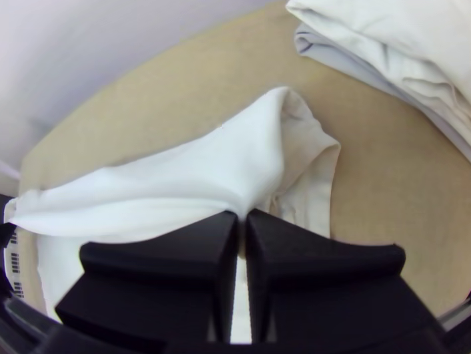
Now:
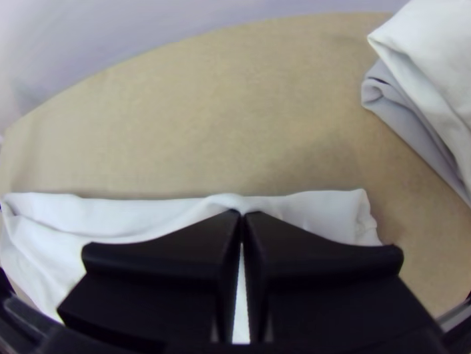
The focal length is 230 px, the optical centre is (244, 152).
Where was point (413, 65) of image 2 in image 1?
[317, 13]
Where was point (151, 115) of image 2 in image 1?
[156, 101]
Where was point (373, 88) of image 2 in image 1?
[300, 39]
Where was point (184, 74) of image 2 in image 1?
[176, 69]
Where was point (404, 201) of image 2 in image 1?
[345, 108]
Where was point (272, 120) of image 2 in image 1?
[239, 80]
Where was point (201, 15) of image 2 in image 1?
[182, 29]
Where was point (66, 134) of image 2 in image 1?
[87, 138]
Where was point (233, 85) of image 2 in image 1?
[211, 66]
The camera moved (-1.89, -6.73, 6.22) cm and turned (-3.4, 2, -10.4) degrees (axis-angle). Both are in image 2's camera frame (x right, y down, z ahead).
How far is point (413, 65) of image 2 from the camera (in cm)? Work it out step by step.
Same point in image 1: (317, 13)
Lens distortion: too large to triangulate
Depth by eye ≈ 10.1 cm
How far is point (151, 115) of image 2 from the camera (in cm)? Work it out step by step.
Same point in image 1: (156, 101)
Lens distortion: too large to triangulate
Depth by eye ≈ 20.8 cm
